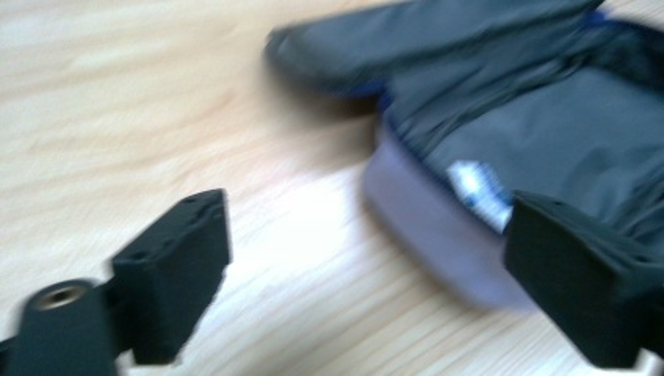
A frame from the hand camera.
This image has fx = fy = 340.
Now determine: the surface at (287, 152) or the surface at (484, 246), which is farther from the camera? surface at (287, 152)
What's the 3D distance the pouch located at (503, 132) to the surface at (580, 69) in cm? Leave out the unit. 10.2
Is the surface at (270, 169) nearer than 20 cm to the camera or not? yes
